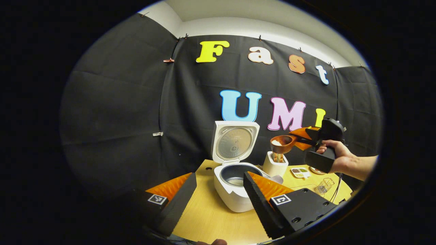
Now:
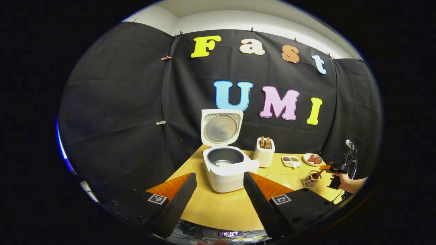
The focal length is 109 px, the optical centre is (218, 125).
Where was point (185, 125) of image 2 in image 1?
[185, 137]
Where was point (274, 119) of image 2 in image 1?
[281, 132]
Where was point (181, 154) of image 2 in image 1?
[179, 170]
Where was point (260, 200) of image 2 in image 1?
on the gripper
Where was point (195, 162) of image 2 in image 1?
[201, 179]
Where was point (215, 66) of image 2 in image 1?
[222, 74]
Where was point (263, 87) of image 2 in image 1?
[272, 99]
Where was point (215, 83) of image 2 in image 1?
[222, 93]
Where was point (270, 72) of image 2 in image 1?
[278, 83]
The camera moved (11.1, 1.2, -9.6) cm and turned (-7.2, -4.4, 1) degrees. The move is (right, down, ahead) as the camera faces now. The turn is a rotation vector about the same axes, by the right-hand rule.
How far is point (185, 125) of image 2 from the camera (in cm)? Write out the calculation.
Match in image 1: (185, 137)
Lens distortion: small
Without the rotation = (185, 137) rotated by (7.2, 4.4, -1) degrees = (194, 124)
Disparity in x = 194 - 185 = 9 px, too small to triangulate
Depth ≈ 102.8 cm
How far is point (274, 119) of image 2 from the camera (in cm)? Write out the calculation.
Match in image 1: (281, 132)
Lens distortion: too large to triangulate
Depth ≈ 86.9 cm
